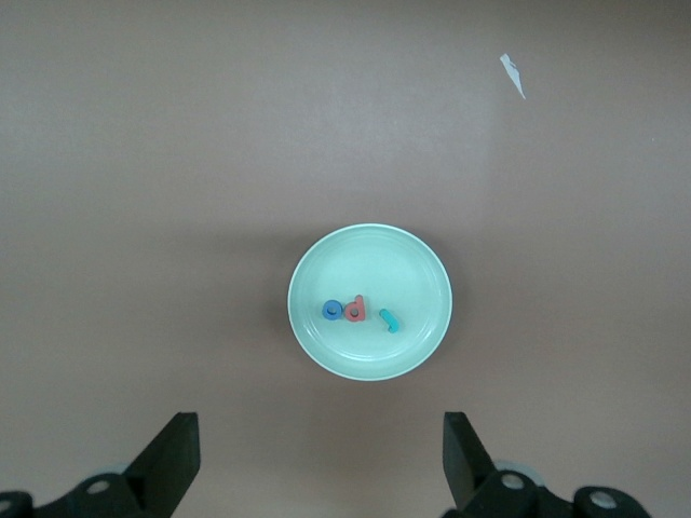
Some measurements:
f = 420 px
The green plate at 380,263 is approximately 19.9 cm in width.
